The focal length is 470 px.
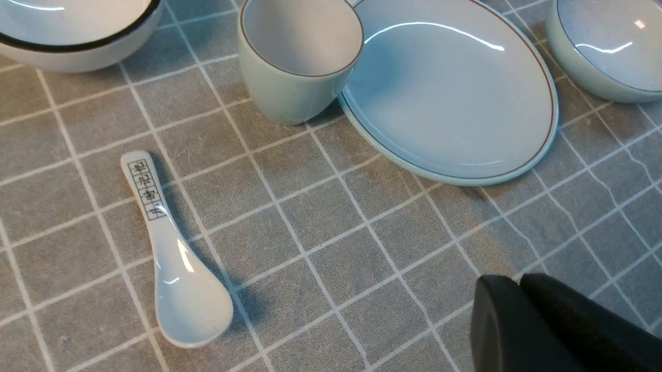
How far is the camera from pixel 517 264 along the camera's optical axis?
1.063 feet

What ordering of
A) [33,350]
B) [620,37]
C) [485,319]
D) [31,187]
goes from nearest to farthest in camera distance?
1. [485,319]
2. [33,350]
3. [31,187]
4. [620,37]

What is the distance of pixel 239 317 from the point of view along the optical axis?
0.271 metres

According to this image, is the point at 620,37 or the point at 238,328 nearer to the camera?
the point at 238,328

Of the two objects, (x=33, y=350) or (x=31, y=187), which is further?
(x=31, y=187)

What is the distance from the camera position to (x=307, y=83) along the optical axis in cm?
26.1

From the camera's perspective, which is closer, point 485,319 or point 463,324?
point 485,319

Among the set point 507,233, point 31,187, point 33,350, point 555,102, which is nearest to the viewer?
point 33,350

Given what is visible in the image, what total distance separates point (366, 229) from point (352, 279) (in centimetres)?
3.6

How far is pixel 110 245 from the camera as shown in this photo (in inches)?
10.71

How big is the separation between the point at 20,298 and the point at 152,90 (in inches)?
5.95

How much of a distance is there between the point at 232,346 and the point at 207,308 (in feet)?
0.097

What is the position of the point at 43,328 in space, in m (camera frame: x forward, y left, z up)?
(0.247, 0.152, -0.072)

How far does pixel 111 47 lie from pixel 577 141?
0.349 meters

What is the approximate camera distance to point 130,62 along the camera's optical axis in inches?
12.82

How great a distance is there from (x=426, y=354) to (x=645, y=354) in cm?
22.0

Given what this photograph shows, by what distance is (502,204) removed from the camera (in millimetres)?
342

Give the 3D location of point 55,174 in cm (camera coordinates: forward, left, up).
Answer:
(28.2, 16.6, 1.0)

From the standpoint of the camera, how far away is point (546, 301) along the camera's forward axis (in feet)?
0.328

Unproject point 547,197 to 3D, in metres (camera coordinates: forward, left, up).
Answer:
(0.355, -0.162, -0.004)

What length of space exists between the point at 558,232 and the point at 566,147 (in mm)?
78

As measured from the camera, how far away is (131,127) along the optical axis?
305mm

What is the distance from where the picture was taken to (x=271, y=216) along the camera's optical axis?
30.0cm
